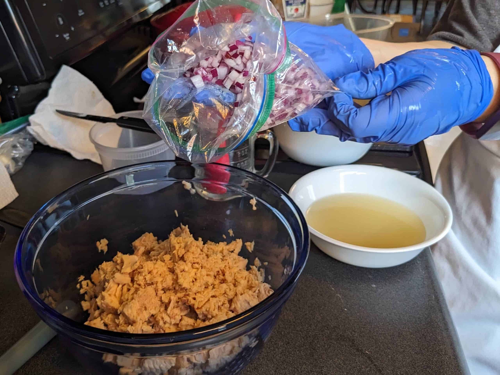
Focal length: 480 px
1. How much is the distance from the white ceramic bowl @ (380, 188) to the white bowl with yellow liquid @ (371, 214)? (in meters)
0.037m.
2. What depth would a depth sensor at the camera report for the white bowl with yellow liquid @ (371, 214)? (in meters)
0.512m.
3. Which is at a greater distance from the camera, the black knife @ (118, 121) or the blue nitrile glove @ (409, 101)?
The black knife.
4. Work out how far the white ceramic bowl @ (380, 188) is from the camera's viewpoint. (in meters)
0.532m.
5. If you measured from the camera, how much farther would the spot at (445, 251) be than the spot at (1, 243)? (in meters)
0.099m.
